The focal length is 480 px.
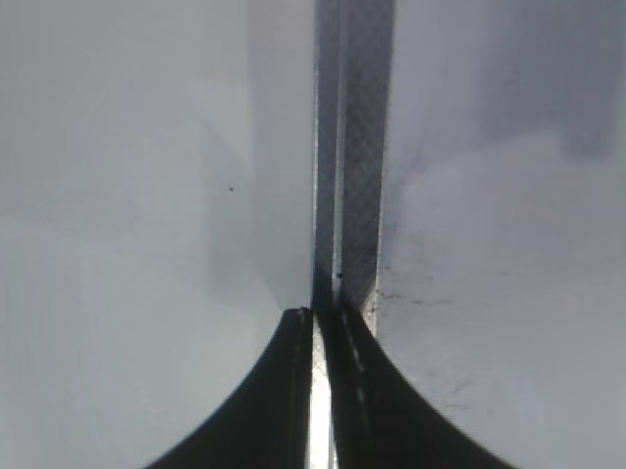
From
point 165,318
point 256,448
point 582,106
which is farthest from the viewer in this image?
point 165,318

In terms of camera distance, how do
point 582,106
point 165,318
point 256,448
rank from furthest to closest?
point 165,318 > point 582,106 > point 256,448

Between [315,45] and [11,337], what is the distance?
113mm

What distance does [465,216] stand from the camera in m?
0.117

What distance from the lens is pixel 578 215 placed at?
0.116 metres

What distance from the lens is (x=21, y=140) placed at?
4.65 inches

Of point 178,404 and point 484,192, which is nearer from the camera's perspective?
point 484,192

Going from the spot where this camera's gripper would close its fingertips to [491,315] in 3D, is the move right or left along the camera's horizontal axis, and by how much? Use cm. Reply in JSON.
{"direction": "right", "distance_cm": 4.3}

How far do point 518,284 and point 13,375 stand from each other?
0.457ft

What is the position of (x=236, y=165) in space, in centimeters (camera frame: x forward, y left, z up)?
(11.3, 1.8, 1.3)

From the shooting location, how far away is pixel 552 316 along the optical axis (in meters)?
0.123

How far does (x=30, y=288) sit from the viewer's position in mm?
129

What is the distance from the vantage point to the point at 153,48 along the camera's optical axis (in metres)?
0.111

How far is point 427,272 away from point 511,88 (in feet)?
0.154

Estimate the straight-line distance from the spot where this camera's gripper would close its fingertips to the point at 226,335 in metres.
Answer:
0.026

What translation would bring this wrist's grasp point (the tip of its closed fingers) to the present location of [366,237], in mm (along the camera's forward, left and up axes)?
(-8, -10, 27)

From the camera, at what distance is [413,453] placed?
0.063 metres

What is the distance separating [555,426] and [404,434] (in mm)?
87

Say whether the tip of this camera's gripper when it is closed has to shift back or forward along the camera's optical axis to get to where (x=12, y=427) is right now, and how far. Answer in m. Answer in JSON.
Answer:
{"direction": "forward", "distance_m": 0.021}

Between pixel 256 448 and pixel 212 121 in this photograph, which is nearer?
pixel 256 448

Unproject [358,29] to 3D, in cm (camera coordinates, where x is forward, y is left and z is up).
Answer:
(10.4, -1.0, 4.1)

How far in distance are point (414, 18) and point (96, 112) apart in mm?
76

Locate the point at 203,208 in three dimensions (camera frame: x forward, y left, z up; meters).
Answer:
(0.118, 0.027, 0.003)

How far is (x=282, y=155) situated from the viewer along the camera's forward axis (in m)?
0.111

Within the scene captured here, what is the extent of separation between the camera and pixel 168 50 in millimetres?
111

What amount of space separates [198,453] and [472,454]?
3.6cm
